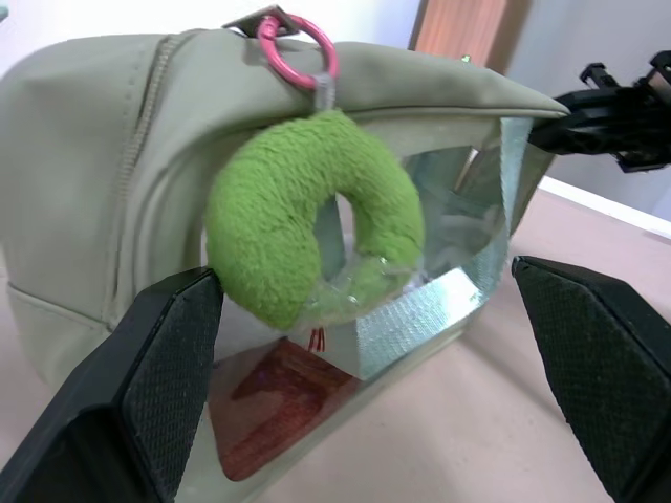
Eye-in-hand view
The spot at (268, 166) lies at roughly 9.2 centimeters from the camera.
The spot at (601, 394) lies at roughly 6.9 centimeters from the camera.
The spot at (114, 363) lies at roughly 6.1 centimeters from the camera.
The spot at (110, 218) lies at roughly 10.5 centimeters from the camera.
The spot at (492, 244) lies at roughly 21.3 centimeters from the camera.
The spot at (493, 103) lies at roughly 17.7 centimeters from the camera.
